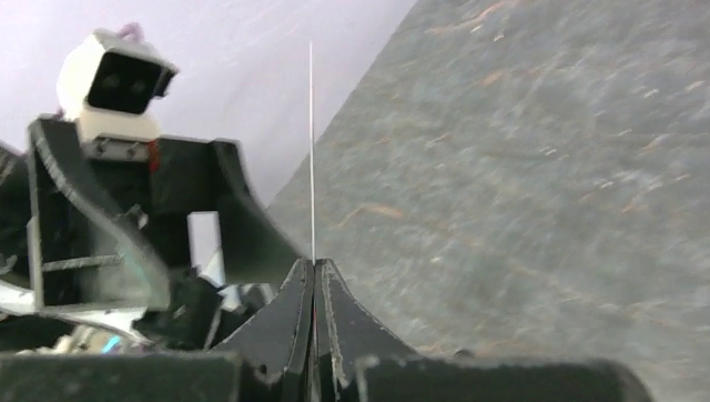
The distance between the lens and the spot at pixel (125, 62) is 10.9 inches.
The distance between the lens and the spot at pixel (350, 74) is 30.4 inches.
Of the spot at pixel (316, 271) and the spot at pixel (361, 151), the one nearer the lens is the spot at pixel (316, 271).
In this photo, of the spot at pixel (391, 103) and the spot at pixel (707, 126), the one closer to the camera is the spot at pixel (707, 126).
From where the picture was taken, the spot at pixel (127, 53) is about 10.8 inches away.
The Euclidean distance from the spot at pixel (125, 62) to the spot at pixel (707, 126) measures 14.3 inches.
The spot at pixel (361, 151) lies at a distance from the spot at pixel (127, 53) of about 15.2 inches.
